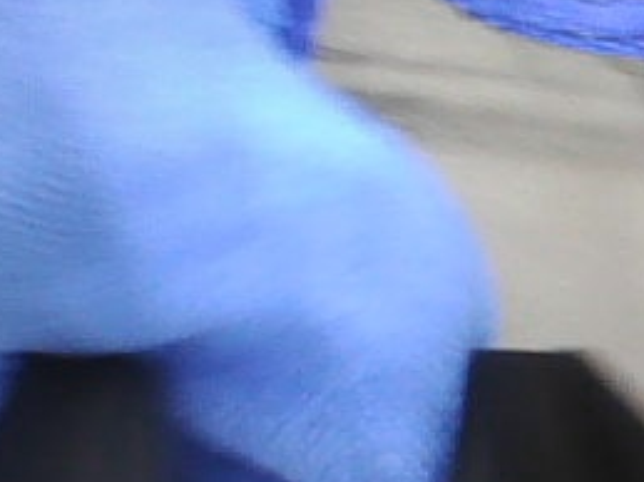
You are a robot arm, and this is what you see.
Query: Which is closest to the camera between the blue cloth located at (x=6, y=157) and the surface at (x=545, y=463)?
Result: the surface at (x=545, y=463)
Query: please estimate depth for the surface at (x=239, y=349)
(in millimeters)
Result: 115 millimeters
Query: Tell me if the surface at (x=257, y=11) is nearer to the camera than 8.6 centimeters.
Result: no
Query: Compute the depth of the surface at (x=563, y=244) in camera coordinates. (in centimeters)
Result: 16.9 centimeters
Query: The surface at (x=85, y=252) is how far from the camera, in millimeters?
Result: 111 millimeters
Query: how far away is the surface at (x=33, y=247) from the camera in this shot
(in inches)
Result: 4.4 inches
